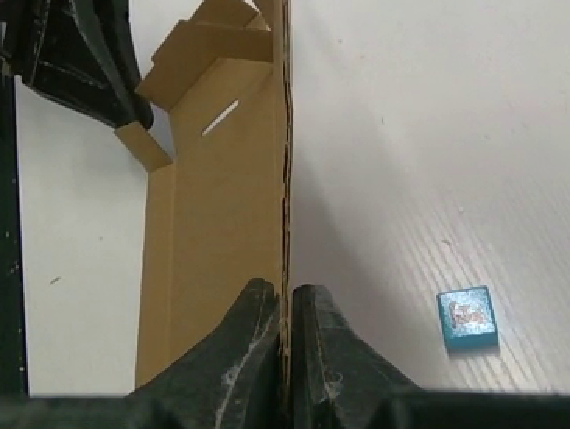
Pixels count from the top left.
| the surface at column 217, row 116 depth | 391 millimeters |
| 3D distance between the surface at column 105, row 27 and the surface at column 362, row 241 | 231 millimeters |
| sensor-to-surface at column 362, row 219 distance | 403 millimeters |
